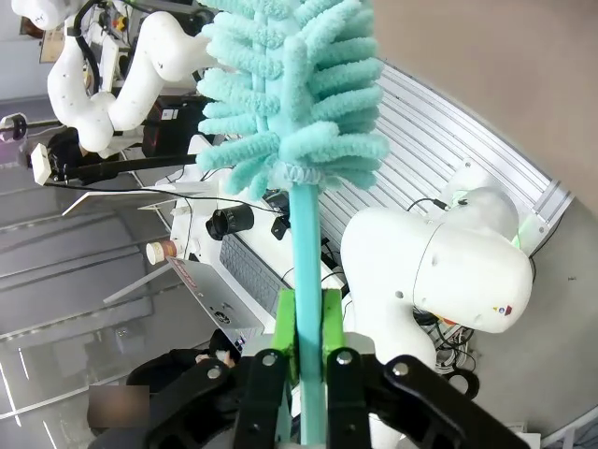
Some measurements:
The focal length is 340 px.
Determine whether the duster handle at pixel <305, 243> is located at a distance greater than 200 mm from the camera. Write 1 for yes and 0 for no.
0
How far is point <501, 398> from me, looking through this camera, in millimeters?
1340 mm
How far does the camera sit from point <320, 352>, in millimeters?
123 mm
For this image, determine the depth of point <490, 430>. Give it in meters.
0.066 m
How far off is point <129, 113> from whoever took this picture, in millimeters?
830 mm
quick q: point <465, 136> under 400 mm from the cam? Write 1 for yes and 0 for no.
0
